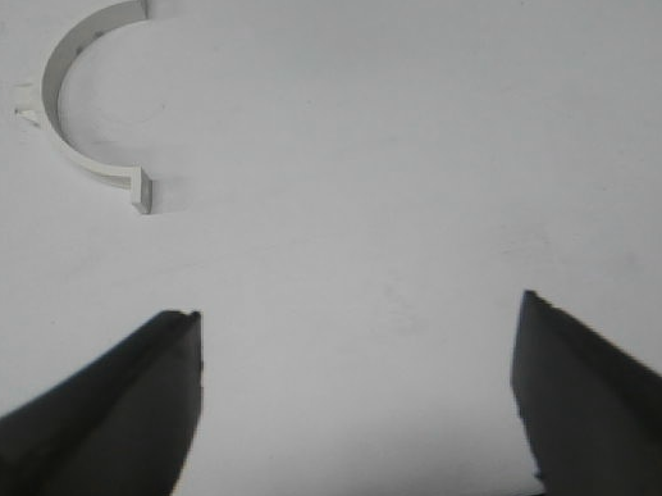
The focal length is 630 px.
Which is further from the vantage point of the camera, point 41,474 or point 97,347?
point 97,347

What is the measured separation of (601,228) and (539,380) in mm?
279

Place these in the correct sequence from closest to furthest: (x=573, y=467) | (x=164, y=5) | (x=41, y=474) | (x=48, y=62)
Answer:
1. (x=41, y=474)
2. (x=573, y=467)
3. (x=48, y=62)
4. (x=164, y=5)

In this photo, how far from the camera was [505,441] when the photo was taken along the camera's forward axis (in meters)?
0.327

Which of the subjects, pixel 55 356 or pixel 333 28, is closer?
pixel 55 356

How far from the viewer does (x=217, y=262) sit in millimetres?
357

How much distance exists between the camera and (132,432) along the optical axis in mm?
89

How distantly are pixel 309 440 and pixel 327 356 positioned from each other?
0.042 meters

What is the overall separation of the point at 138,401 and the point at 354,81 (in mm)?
322

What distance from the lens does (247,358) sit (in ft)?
1.122

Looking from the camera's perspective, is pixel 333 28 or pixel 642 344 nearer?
pixel 642 344

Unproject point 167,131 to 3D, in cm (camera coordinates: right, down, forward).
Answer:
(-9.8, -7.0, 38.0)

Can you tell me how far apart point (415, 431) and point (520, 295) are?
93 mm

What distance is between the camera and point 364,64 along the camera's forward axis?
38.8cm

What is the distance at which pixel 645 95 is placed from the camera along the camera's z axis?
0.376 meters

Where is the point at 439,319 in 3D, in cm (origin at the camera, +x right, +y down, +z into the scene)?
(6.0, 3.9, 34.4)

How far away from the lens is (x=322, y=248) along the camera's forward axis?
357 mm

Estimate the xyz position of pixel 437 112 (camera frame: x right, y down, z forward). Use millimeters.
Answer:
(65, -83, 378)

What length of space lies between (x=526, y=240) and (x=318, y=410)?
14.9 centimetres

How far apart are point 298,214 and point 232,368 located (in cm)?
9.2

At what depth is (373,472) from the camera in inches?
12.82

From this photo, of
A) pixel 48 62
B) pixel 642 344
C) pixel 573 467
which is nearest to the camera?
pixel 573 467

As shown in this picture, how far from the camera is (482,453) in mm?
326
